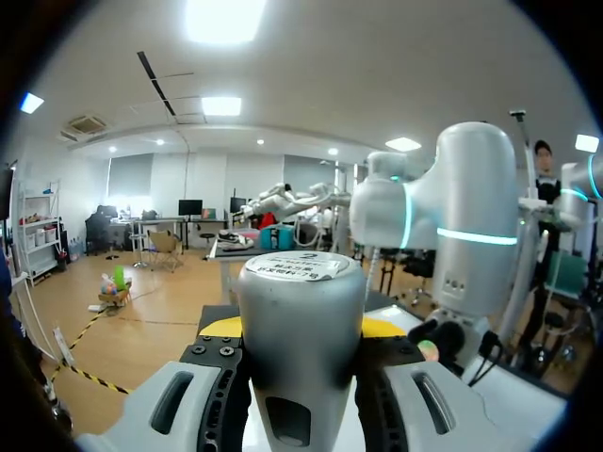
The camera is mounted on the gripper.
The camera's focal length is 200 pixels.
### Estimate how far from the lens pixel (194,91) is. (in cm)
184.0 centimeters

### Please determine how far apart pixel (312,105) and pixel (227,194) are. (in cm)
304.4 centimeters

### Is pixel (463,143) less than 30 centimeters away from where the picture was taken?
Yep

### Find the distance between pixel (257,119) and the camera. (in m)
3.080 meters

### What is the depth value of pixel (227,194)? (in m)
4.628 meters

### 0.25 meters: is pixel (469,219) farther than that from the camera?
Nope

